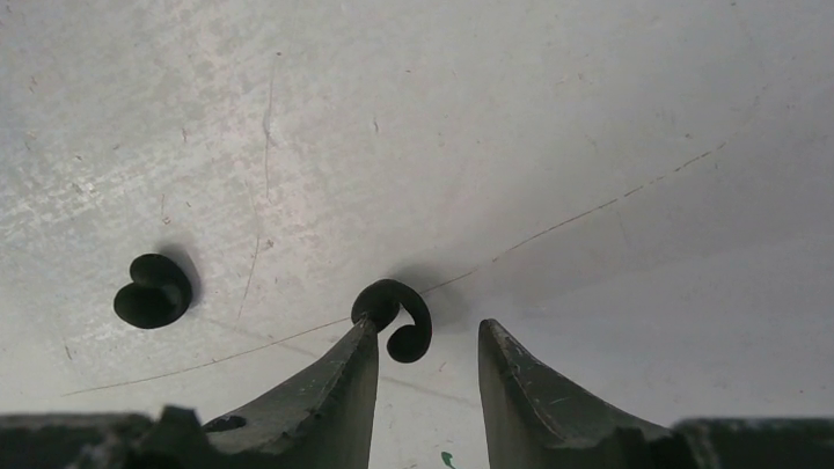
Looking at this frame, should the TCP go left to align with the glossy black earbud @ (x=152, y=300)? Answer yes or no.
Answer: yes
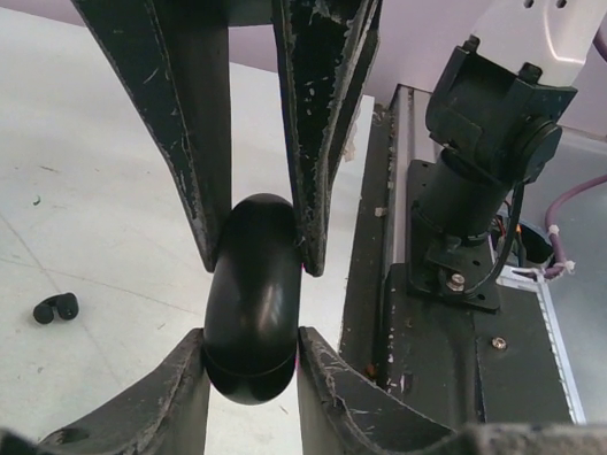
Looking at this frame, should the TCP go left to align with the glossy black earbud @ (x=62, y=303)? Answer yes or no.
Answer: yes
